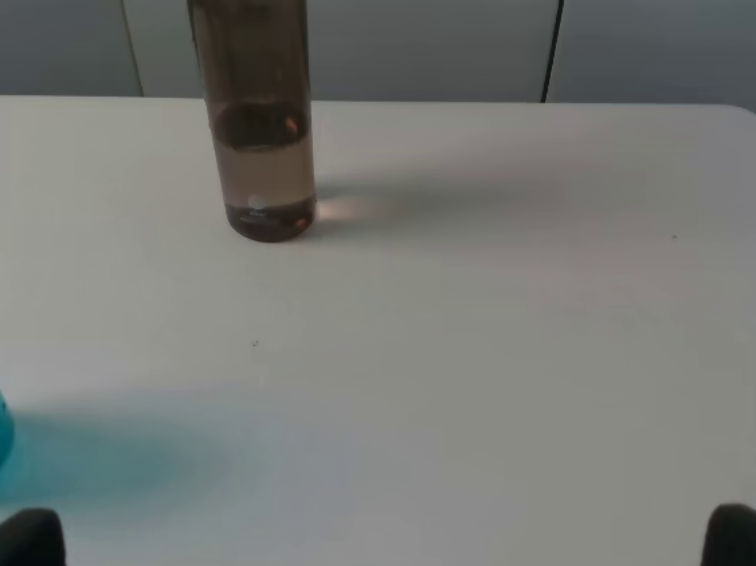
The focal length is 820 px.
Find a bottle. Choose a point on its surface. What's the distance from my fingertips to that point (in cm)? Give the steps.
Where the fingertips would meet: at (374, 527), depth ≈ 12.0 cm
Bottle: at (251, 40), depth ≈ 44.1 cm
Ahead = object depth - fingertip depth = 44.1 - 12.0 = 32.1 cm
Right of the fingertips ≈ -5.9 cm
Down from the fingertips ≈ -18.2 cm
Straight-line distance = √(ahead² + right² + down²) = √(32.1² + (-5.9)² + (-18.2)²) = 37.4 cm
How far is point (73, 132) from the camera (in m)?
0.61
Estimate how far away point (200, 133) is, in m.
0.61
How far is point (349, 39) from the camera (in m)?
0.72
